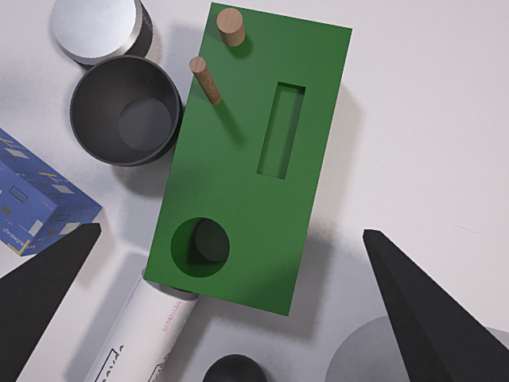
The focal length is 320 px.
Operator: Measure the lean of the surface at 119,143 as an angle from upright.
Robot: 47°
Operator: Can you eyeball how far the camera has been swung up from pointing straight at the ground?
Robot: 5°
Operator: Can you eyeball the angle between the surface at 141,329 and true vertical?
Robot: 87°
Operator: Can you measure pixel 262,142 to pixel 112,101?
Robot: 7 inches
